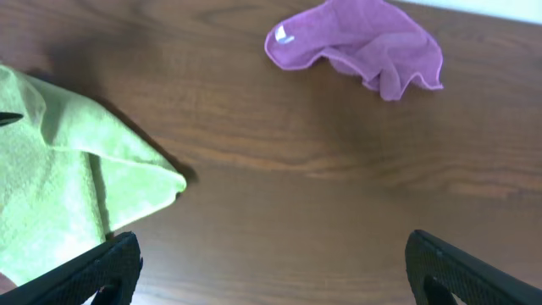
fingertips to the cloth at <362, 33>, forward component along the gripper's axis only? That'd be 16.3 inches.
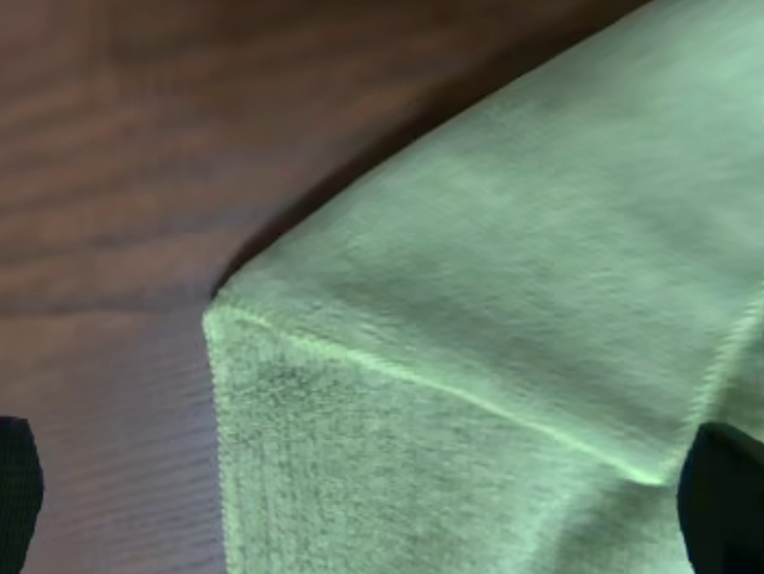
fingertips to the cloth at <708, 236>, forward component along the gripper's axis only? That'd be 3.6 inches.
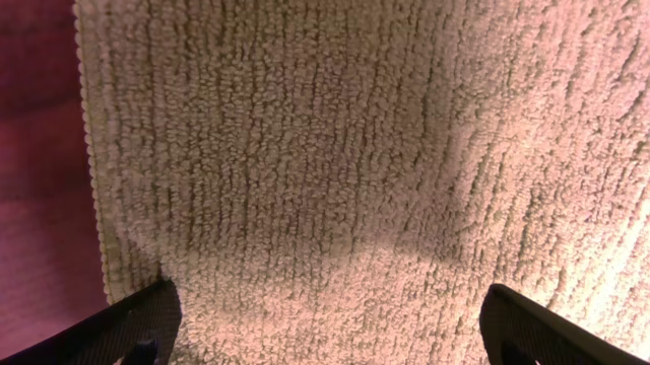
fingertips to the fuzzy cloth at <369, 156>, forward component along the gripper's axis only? That'd be 0.6 inches.
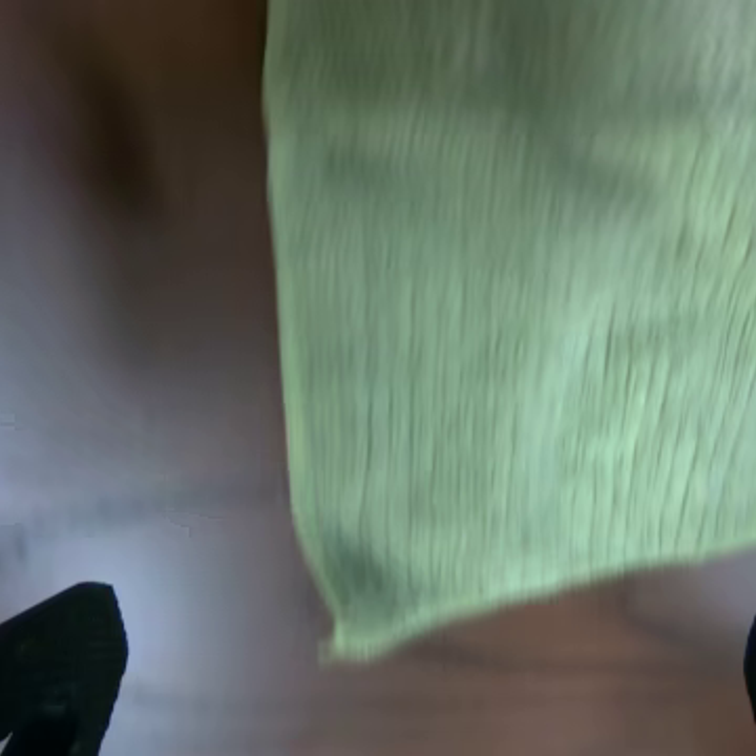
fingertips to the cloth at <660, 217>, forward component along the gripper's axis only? That'd be 5.3 inches.
